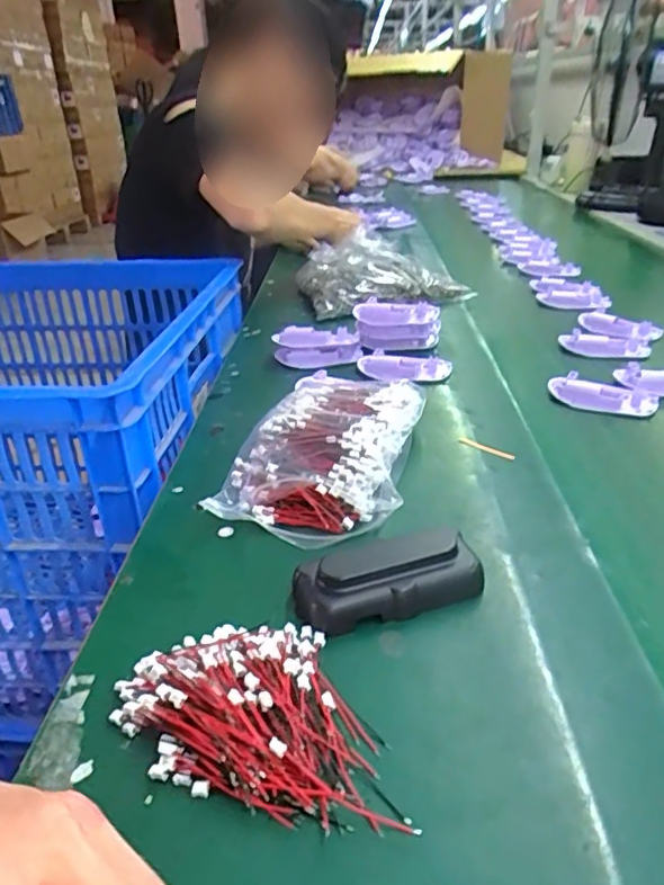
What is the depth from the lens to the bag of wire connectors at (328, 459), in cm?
50.4
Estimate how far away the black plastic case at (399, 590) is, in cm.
37.2
